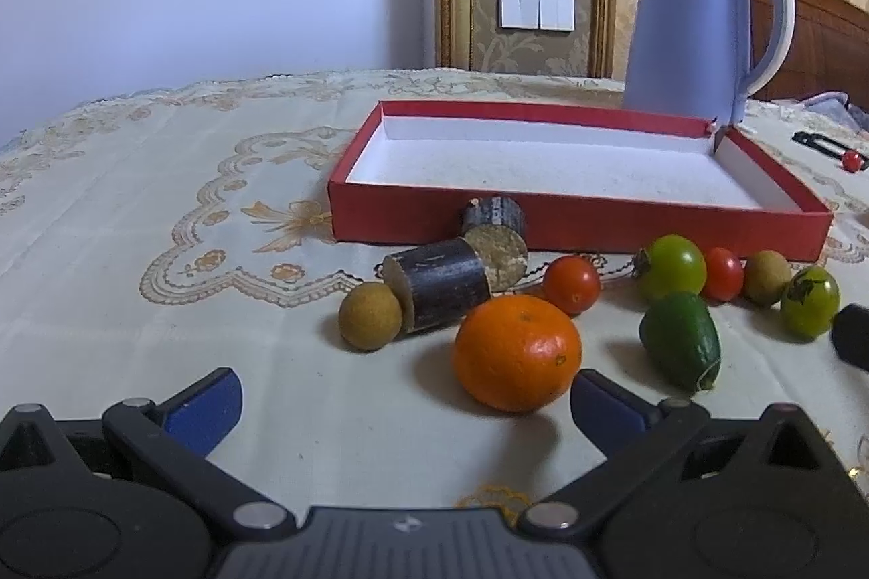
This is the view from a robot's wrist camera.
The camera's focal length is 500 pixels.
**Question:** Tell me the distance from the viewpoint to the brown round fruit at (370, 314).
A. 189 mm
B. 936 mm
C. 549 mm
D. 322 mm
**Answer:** A

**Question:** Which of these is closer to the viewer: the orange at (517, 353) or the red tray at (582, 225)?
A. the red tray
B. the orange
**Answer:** B

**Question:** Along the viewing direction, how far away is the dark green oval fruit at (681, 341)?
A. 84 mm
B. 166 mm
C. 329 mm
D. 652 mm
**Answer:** B

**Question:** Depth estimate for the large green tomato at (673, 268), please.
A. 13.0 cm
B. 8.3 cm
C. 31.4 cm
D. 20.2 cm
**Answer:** D

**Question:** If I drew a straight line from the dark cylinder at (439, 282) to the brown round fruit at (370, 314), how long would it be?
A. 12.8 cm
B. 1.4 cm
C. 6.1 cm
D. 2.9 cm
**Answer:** D

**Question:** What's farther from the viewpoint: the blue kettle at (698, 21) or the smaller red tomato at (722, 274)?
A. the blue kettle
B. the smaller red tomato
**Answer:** A

